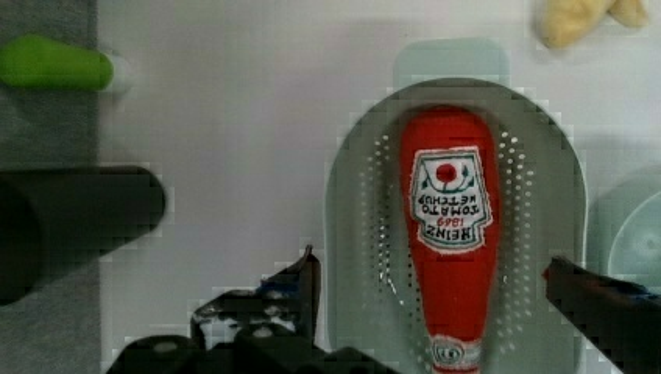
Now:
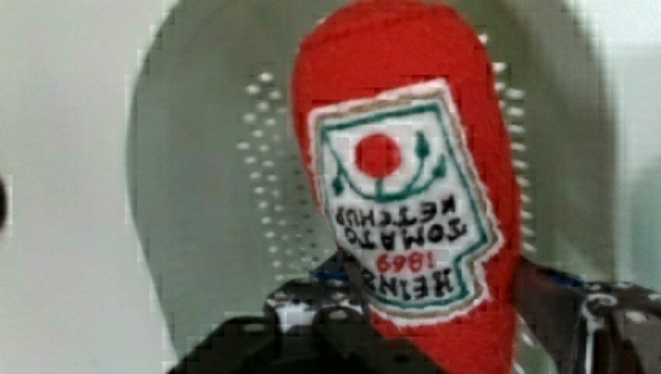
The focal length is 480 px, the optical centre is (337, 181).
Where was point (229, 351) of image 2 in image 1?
on the gripper
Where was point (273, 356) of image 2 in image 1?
on the gripper
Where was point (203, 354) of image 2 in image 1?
on the gripper
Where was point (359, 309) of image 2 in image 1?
on the gripper
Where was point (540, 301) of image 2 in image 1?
on the gripper
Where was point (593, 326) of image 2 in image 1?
on the gripper
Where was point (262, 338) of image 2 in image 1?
on the gripper
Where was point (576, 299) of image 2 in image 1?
on the gripper
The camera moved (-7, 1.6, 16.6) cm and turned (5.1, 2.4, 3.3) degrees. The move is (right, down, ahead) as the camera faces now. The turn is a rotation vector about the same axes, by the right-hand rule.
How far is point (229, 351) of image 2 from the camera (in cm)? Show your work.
Match in image 1: it moves with the camera, so can't triangulate
Depth ≈ 9.5 cm
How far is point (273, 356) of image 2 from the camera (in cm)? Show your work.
Match in image 1: it moves with the camera, so can't triangulate
Depth ≈ 10.0 cm
